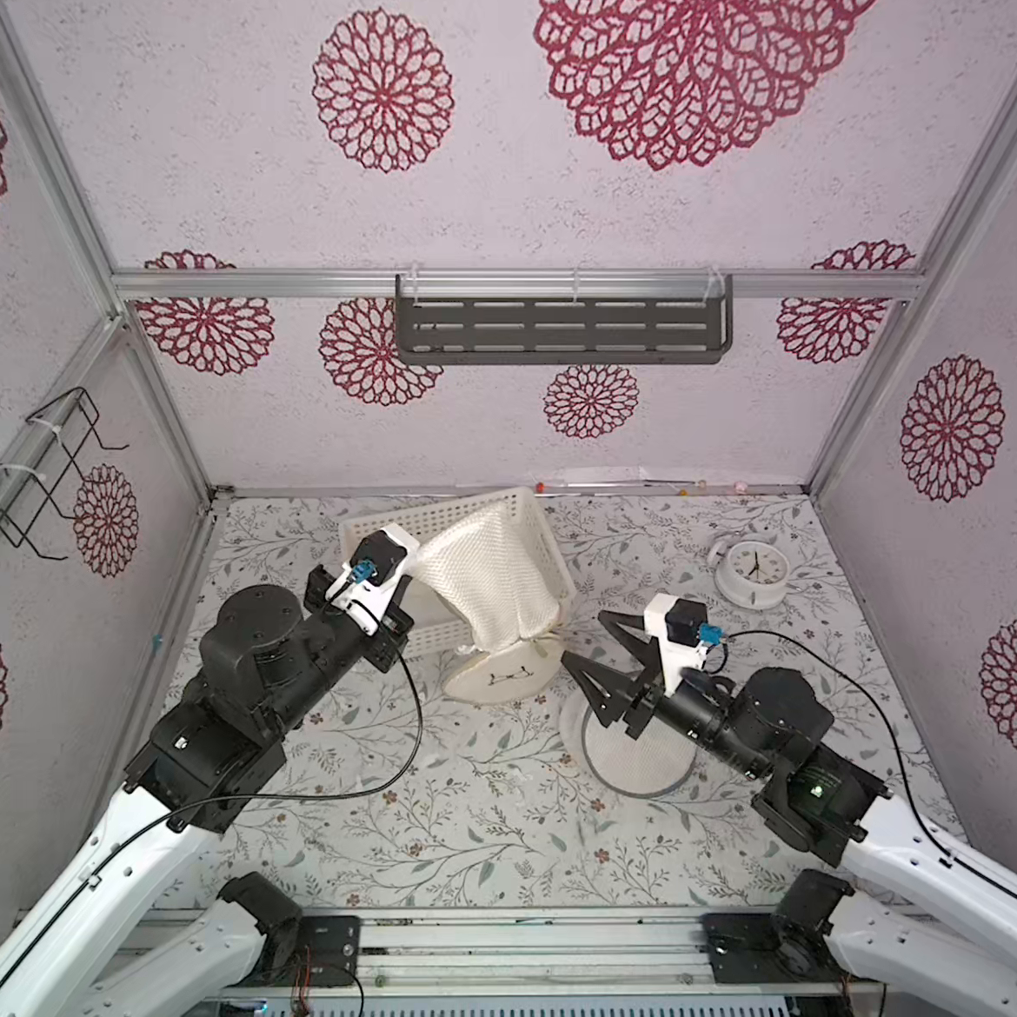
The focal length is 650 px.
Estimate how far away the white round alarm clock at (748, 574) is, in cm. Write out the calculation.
True span ≈ 12.0 cm
Opposite edges: (748, 539), (748, 608)
Span in pixels = 608 - 539 = 69 px
Distance from the camera = focal length × true span / span in pixels = 650 × 12.0 / 69 = 113.0 cm
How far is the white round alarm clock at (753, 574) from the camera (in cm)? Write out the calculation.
True span ≈ 11.6 cm
Opposite edges: (716, 574), (790, 574)
Span in pixels = 790 - 716 = 74 px
Distance from the camera = focal length × true span / span in pixels = 650 × 11.6 / 74 = 101.9 cm
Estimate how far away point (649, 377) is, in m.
1.120
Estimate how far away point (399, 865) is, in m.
0.821
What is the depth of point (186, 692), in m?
0.491
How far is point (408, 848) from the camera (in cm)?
83.2
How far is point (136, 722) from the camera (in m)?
0.966
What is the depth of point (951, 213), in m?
0.881
